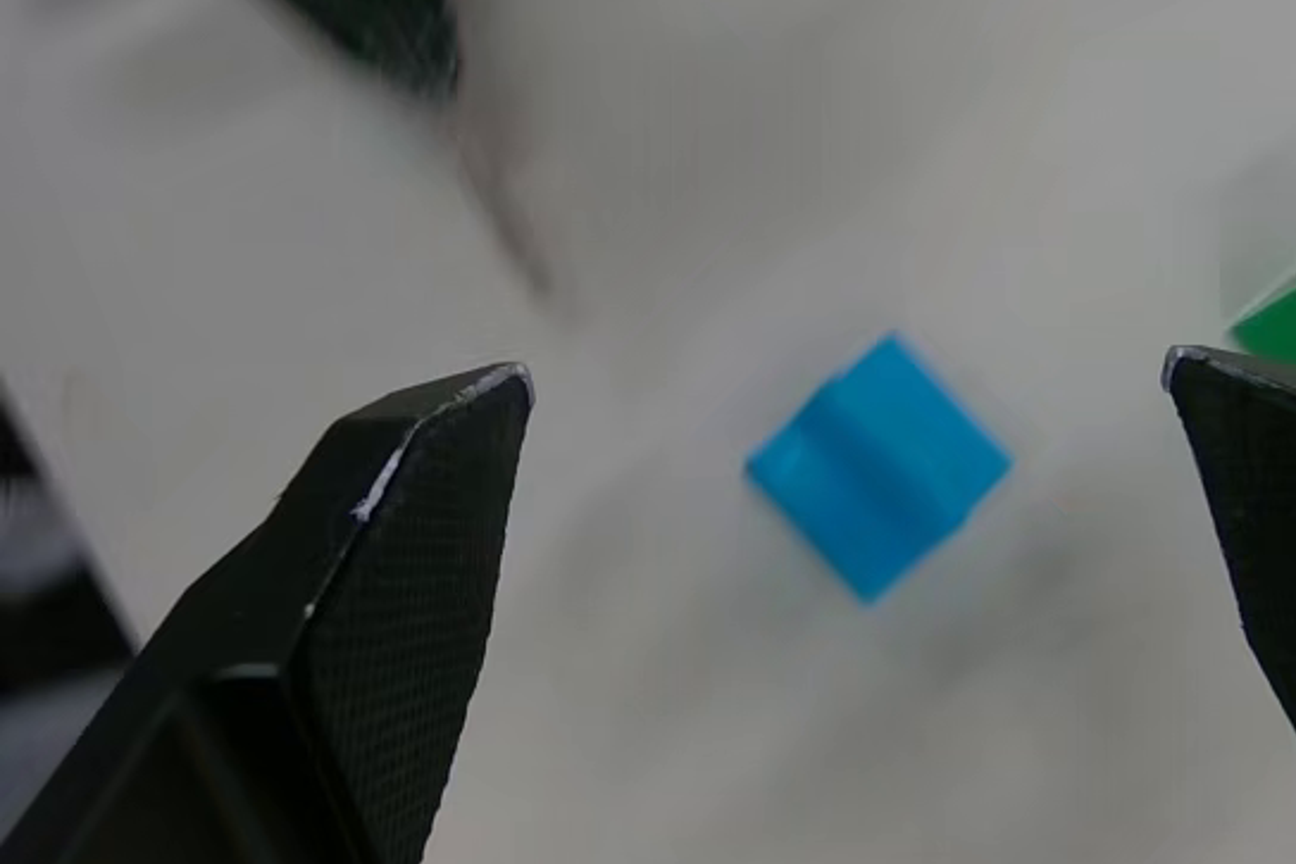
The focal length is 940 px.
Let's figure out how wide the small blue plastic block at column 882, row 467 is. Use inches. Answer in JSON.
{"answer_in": 1.3}

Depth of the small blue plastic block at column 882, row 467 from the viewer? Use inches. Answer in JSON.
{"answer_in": 5.8}

